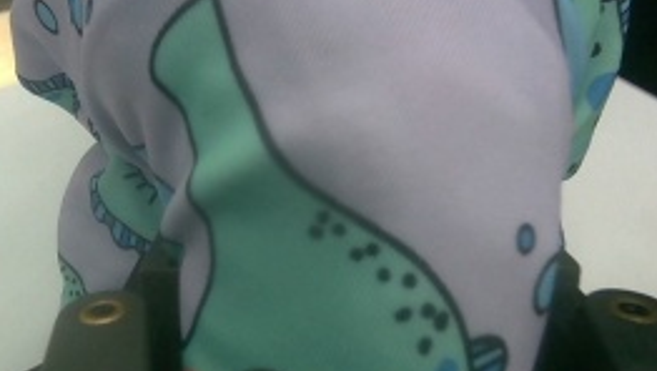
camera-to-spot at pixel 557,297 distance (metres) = 0.079
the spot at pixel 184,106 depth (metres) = 0.071
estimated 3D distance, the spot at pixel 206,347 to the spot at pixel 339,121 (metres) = 0.034
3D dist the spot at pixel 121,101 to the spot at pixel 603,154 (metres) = 0.320
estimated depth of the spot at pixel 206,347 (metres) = 0.069
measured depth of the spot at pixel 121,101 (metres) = 0.079
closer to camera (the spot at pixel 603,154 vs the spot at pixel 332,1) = spot at pixel 332,1
